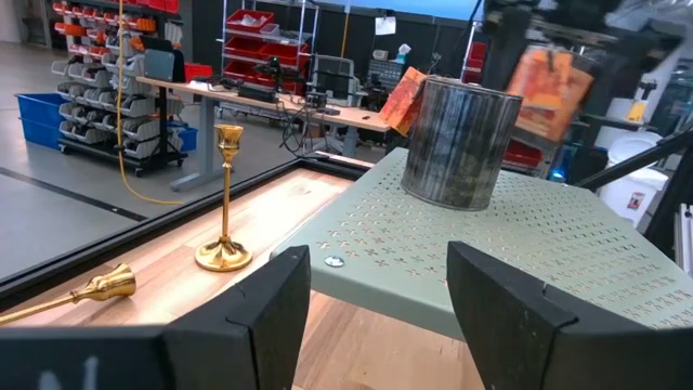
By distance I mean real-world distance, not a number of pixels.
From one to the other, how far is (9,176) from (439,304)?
11.238 ft

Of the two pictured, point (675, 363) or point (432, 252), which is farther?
point (432, 252)

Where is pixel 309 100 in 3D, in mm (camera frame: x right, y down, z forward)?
(-262, -638, 2280)

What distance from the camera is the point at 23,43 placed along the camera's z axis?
487.1cm

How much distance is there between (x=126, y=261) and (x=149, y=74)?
266.9 cm

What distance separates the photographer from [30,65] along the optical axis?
455.5 cm

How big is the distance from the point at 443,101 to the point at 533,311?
0.715 feet

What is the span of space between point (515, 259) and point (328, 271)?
117 mm

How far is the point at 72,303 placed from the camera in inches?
12.70

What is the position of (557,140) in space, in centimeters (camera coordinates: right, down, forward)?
(20.8, -5.8, 34.8)

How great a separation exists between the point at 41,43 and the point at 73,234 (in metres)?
4.799

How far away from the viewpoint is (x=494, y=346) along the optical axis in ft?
0.259

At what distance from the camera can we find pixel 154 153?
120.26 inches

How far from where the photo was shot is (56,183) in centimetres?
249.7

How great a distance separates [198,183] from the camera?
2.954 meters

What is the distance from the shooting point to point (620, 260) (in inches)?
9.23

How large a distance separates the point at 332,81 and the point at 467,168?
294.7 cm

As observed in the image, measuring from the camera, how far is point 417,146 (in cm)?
28.3

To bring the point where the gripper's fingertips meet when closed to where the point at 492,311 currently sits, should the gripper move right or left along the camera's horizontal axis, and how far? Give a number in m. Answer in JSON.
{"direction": "right", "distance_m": 0.022}

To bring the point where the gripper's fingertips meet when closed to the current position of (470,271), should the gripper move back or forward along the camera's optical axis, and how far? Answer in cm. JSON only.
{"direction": "back", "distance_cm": 2.1}

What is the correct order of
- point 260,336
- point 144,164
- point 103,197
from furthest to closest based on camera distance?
point 144,164 > point 103,197 > point 260,336

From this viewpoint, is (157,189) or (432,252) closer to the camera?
(432,252)

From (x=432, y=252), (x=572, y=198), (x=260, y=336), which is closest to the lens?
(x=260, y=336)

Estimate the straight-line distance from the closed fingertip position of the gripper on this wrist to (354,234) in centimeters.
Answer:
9.6

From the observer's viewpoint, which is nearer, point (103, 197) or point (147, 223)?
point (147, 223)

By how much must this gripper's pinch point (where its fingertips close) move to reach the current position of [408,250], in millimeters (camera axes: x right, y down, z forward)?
(23, 11, 89)

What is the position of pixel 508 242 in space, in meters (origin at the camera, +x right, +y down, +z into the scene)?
(0.105, 0.029, 0.230)
